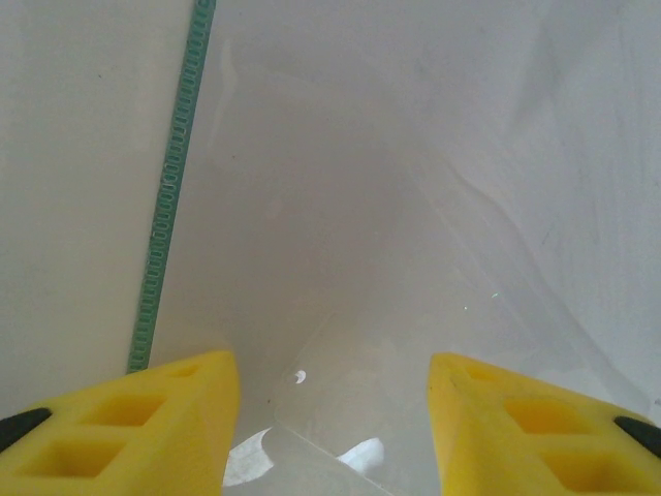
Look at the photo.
Query: Which side should I shove the thin green ridged strip at pixel column 171, row 196 from, right or left, so it slides out of the frame across the closer side edge?
A: right B: left
Result: A
Query: If objects are stored in an array ordered by image column, with index 0 at the left, which gets the last index: the thin green ridged strip at pixel column 171, row 196 or the files at pixel column 342, row 207?
A: the files B: the thin green ridged strip
Result: A
